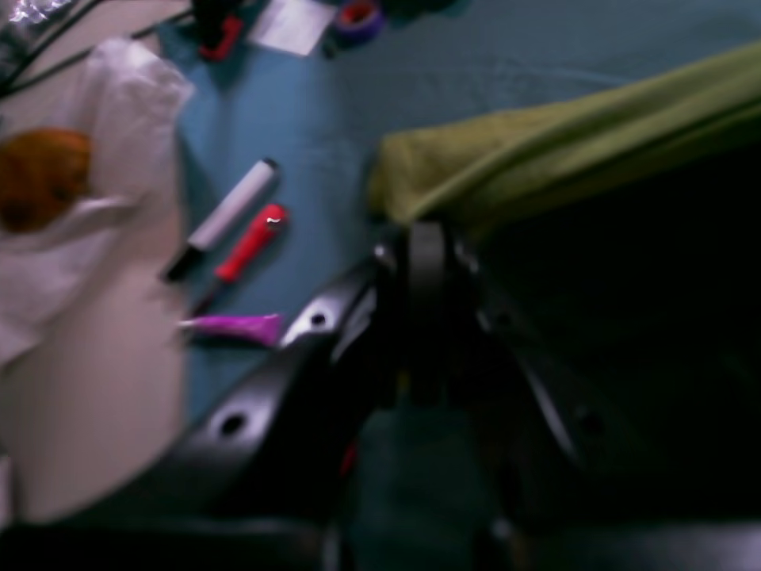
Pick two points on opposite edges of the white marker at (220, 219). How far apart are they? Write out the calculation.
Physical size: about 13.8 cm
Opposite edges: (166, 279), (273, 161)
Size in pixels = sqrt((273 - 166)^2 + (279 - 161)^2) = 159 px
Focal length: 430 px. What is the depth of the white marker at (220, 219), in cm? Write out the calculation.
Depth = focal length * physical size / size in pixels = 430 * 13.8 / 159 = 37.3 cm
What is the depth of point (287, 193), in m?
0.383
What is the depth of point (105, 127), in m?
0.396
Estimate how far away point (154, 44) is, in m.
0.516
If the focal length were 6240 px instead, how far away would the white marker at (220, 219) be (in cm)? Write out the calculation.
Depth = focal length * physical size / size in pixels = 6240 * 13.8 / 159 = 541.6 cm
